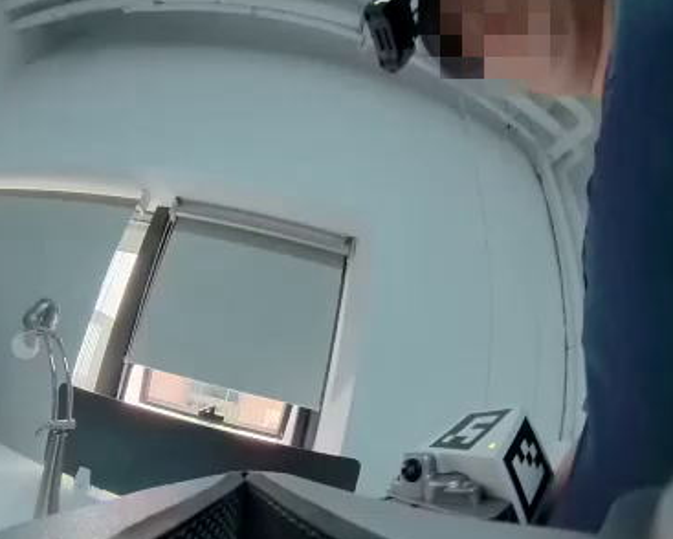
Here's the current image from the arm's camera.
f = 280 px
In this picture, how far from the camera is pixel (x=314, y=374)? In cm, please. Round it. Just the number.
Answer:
94
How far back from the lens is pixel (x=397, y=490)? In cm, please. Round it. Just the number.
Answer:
17
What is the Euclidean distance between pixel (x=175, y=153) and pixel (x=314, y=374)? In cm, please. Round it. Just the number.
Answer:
99
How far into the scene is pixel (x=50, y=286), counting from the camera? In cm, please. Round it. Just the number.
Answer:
66
